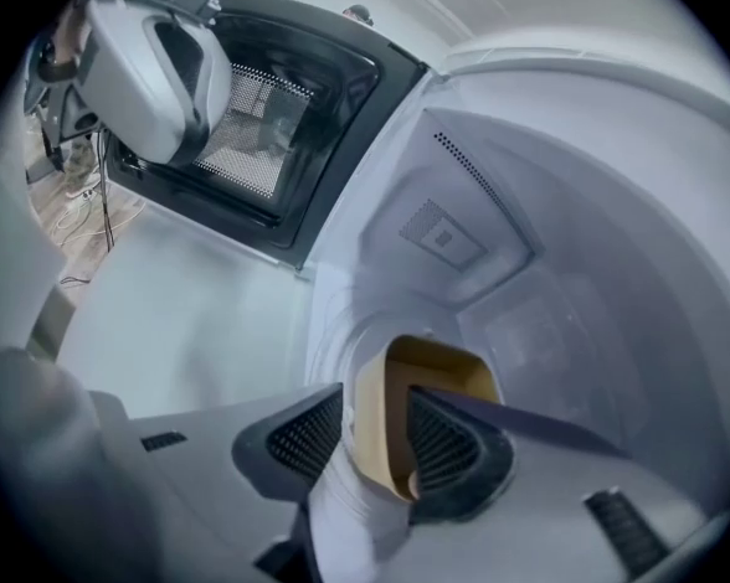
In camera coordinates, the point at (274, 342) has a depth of 18.1 cm.
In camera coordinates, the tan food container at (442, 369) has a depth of 18.0 cm.
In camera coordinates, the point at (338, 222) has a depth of 17.5 cm.
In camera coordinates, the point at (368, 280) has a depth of 23.0 cm.
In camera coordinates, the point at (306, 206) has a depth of 17.0 cm.
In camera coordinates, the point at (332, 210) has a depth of 17.0 cm.
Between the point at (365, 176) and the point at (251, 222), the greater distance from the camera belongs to the point at (251, 222).
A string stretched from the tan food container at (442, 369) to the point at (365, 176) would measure 19.9 cm.
